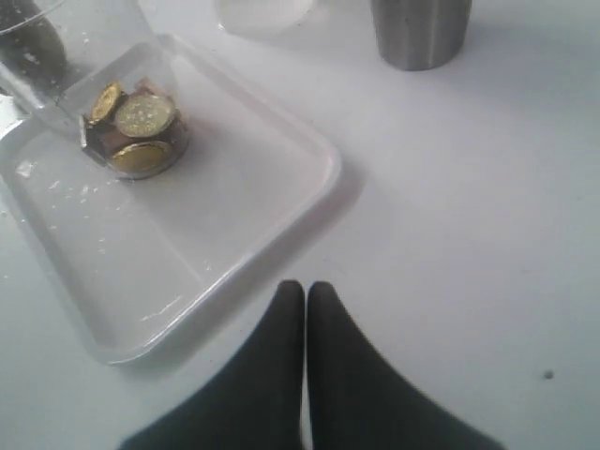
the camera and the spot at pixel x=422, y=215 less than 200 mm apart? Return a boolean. false
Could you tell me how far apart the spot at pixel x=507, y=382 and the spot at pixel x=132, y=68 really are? 272 mm
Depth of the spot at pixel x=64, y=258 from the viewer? 304 mm
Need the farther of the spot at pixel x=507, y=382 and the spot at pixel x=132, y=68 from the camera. the spot at pixel x=132, y=68
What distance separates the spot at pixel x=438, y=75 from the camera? 322 mm
